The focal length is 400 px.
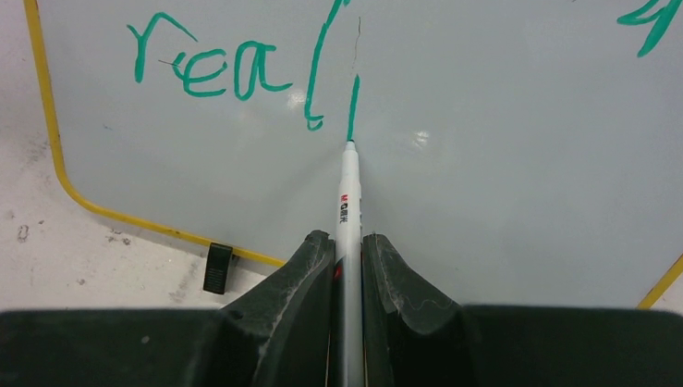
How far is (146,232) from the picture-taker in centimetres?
27.1

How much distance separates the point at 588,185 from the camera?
0.187m

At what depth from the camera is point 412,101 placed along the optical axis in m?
0.182

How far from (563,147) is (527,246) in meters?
0.058

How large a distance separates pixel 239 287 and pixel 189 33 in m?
0.156

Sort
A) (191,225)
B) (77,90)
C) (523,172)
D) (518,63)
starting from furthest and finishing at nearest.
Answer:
(191,225)
(77,90)
(523,172)
(518,63)

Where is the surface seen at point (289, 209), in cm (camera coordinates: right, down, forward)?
(-2.9, 0.9, 22.6)

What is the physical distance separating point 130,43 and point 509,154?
0.614ft

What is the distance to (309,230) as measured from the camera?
0.759ft

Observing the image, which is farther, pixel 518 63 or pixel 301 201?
pixel 301 201

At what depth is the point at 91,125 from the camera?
0.220 meters

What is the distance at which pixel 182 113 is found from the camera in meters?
0.207

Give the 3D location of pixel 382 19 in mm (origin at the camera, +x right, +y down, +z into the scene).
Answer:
(17, -73, 167)

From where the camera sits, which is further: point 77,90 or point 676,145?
point 77,90

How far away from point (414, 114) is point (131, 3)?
5.42 inches

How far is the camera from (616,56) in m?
0.157

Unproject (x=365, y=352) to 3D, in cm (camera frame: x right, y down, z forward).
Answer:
(0.6, 4.2, 10.6)

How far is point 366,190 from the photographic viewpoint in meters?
0.211

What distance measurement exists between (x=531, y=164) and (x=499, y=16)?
70 mm

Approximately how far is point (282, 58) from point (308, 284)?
0.409 feet

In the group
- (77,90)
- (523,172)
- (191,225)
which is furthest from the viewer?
(191,225)

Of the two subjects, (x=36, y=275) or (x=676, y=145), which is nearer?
(x=676, y=145)

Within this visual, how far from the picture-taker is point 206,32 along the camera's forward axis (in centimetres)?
18.3
